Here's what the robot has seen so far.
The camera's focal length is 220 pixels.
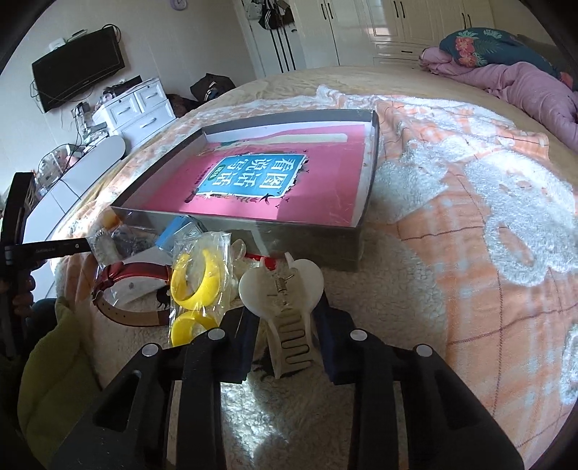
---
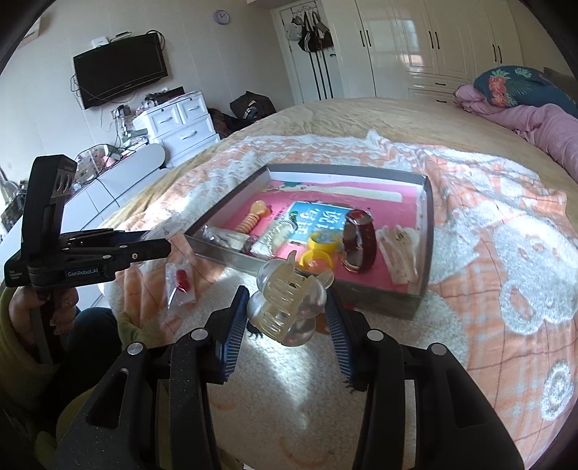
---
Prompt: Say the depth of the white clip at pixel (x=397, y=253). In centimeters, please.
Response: Maybe 20 centimeters.

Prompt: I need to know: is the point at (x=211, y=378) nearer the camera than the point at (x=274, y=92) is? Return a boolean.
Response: true

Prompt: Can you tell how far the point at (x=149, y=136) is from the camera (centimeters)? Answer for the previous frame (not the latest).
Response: About 127 centimeters from the camera.

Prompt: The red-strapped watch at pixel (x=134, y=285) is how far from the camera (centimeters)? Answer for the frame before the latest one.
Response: Close to 16 centimeters.

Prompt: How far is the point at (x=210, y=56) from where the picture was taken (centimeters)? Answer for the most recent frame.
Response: 161 centimeters from the camera.

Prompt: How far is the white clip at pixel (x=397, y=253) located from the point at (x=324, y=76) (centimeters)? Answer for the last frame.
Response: About 345 centimeters apart.

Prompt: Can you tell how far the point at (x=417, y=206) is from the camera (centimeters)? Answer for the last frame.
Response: Somewhere near 29 centimeters.

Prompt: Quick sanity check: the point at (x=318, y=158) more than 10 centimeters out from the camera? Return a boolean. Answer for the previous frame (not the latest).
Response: true

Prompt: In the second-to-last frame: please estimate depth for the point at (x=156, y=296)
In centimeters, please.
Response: It's 16 centimeters away.

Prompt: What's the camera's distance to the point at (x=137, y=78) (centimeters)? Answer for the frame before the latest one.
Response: 109 centimeters.

